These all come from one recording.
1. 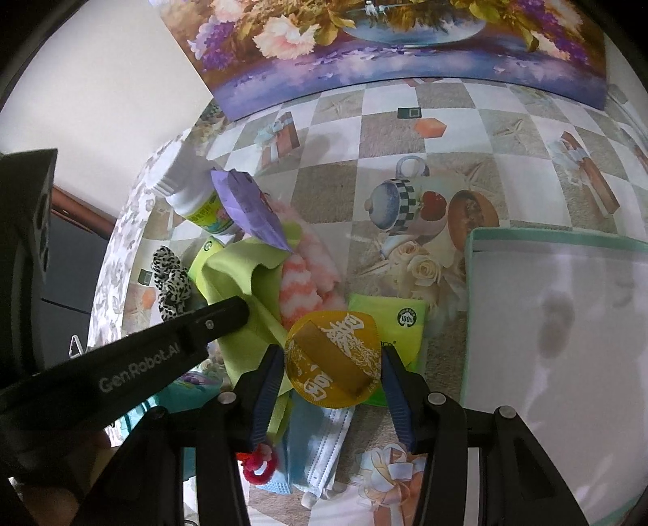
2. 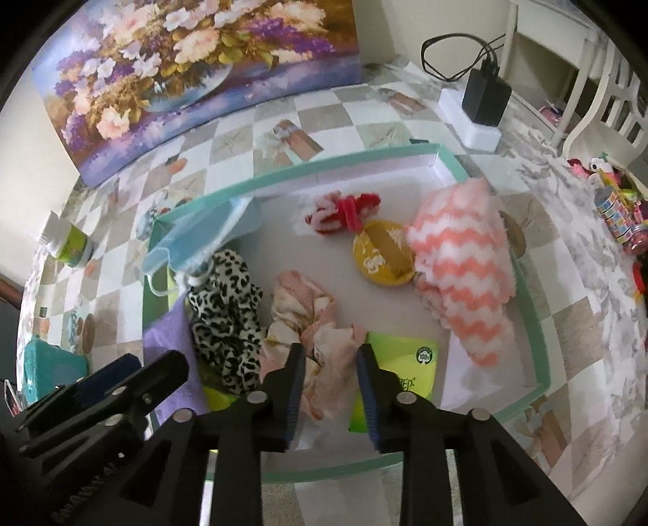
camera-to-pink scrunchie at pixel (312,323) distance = 15.3 cm
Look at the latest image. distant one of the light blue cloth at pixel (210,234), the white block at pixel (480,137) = the white block
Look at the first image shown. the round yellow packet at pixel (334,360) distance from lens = 11.5 cm
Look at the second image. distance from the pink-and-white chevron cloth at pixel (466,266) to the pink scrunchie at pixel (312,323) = 9.6 cm
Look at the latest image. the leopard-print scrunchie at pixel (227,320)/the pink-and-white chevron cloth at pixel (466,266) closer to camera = the pink-and-white chevron cloth
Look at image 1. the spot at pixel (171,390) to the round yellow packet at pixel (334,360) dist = 10.6 cm
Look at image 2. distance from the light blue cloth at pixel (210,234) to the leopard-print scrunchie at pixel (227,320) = 6.7 cm
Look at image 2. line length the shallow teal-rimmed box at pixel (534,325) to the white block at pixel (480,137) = 22.6 cm
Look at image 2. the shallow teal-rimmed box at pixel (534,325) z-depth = 13.5 cm
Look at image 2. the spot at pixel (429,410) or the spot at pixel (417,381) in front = the spot at pixel (429,410)
